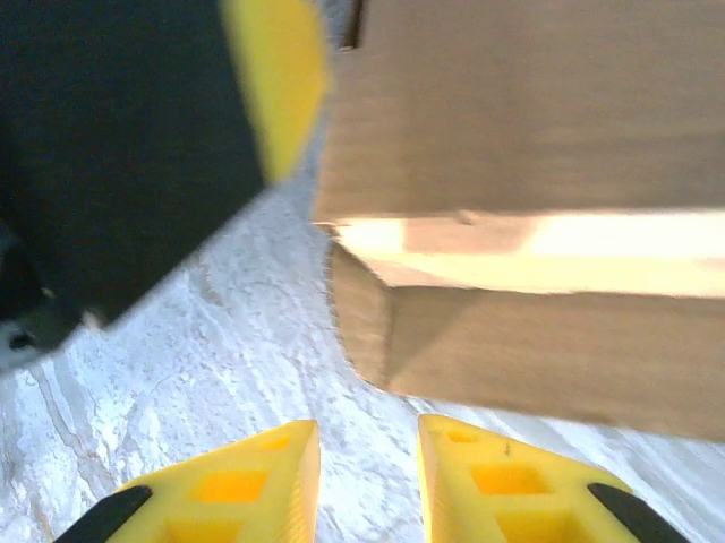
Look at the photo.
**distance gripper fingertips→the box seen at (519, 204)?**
Around 2.4 in

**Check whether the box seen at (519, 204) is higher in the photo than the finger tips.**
Yes

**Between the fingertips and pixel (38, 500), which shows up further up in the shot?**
The fingertips

